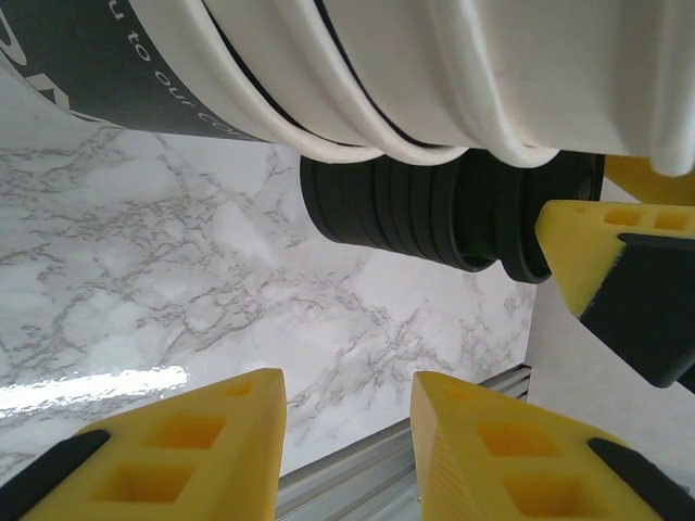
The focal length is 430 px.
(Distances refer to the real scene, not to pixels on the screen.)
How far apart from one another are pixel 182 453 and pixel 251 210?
155 mm

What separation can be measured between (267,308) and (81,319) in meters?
0.090

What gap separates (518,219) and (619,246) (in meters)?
0.039

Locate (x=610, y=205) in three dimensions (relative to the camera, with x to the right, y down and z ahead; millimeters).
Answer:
(88, -18, 141)

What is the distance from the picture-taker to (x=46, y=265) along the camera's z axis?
139 millimetres

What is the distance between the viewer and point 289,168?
22.1cm

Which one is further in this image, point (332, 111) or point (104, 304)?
point (104, 304)

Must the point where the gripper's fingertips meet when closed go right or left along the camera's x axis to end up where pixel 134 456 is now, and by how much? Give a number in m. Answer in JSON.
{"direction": "left", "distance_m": 0.031}

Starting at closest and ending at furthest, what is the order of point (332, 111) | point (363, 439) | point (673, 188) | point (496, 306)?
point (332, 111), point (673, 188), point (363, 439), point (496, 306)

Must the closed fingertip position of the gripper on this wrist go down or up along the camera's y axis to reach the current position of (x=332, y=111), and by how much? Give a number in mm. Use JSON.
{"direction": "up", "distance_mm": 51}

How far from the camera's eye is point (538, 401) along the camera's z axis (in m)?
0.768

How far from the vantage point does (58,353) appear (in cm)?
14.5

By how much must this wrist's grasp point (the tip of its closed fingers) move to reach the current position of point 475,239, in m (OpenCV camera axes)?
(0.052, -0.038, 0.079)

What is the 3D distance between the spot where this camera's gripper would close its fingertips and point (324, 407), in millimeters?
193

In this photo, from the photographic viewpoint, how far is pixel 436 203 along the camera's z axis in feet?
0.574

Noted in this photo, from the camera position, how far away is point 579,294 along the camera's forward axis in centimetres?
14.2

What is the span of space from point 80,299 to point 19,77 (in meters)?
0.072

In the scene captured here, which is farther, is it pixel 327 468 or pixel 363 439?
pixel 363 439

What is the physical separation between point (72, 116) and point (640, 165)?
235 mm

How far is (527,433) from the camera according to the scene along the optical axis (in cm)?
6.9

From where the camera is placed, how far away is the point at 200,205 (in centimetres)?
18.2

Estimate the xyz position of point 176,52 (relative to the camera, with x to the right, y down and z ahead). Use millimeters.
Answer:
(-26, -32, 65)

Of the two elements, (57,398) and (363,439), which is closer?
(57,398)

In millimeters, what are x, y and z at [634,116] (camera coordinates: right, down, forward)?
(32, -16, 47)

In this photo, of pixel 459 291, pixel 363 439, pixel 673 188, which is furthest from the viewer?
pixel 459 291

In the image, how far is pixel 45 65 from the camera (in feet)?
0.329

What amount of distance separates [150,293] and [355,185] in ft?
0.336
